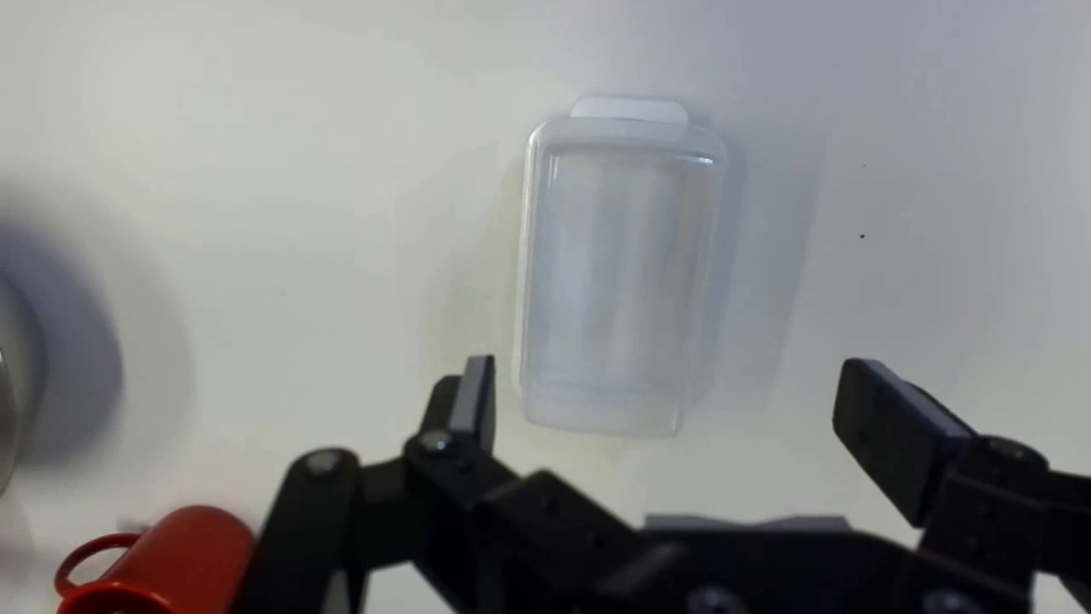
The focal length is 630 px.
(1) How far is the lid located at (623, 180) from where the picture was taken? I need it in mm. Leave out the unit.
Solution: 334
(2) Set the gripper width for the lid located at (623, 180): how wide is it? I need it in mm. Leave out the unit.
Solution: 106
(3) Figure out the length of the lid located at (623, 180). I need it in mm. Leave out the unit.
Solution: 187
